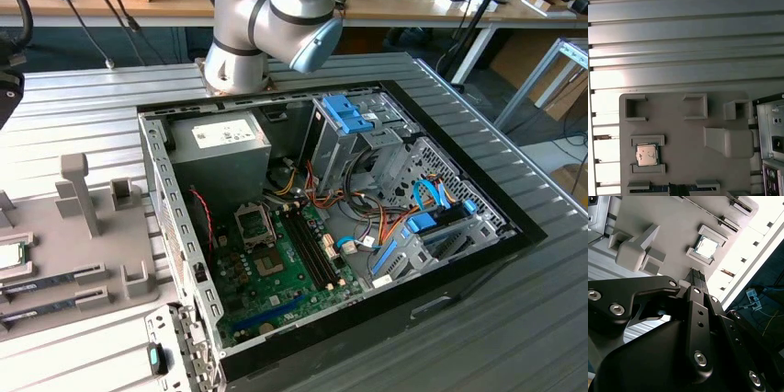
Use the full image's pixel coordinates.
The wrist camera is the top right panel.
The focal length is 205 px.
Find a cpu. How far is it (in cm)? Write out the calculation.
Position in the image: (647, 155)
Edge pixels: (636, 155), (657, 154)
Size in pixels = √((657 − 636)² + (155 − 154)²) = 21 px
Physical size ≈ 3.4 cm
Depth = focal length × physical size / size in pixels = 205 × 3.4 / 21 = 33.2 cm
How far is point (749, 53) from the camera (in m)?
0.36
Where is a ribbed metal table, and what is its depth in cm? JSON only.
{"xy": [705, 50], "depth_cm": 35.7}
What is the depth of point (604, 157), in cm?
34.8
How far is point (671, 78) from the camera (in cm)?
35.4
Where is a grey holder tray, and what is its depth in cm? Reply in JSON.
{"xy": [685, 142], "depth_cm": 34.3}
